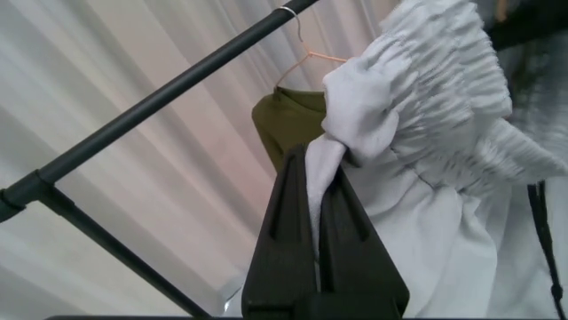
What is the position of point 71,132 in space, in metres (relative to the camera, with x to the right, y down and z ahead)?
(-0.729, -0.097, 0.975)

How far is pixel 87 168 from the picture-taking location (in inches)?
40.45

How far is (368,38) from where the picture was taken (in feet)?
4.674

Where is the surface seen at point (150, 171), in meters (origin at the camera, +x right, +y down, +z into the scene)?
(-0.531, 0.040, 1.145)

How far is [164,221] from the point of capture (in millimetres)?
1239

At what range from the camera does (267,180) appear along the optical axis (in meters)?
1.412

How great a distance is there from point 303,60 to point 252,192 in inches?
25.96

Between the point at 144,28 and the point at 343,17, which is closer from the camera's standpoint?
the point at 144,28

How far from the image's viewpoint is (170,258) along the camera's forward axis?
50.96 inches

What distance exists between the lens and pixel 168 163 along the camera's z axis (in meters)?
1.168

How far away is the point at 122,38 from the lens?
37.99 inches

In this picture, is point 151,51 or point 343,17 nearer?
point 151,51

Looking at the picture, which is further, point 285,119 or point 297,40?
point 297,40

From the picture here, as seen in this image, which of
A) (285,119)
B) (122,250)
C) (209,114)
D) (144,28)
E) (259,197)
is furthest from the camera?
(259,197)

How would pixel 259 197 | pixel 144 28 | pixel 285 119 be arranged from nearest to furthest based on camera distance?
pixel 285 119
pixel 144 28
pixel 259 197

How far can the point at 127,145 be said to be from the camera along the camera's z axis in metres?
1.075

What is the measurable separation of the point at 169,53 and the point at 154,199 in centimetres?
58.3

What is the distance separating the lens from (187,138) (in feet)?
3.847

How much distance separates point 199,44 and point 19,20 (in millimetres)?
520

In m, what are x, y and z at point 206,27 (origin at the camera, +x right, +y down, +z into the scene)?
(-0.289, -0.504, 1.073)

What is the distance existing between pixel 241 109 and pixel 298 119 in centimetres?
68.1

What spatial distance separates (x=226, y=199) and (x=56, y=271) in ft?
2.308

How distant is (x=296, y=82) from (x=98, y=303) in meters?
1.280
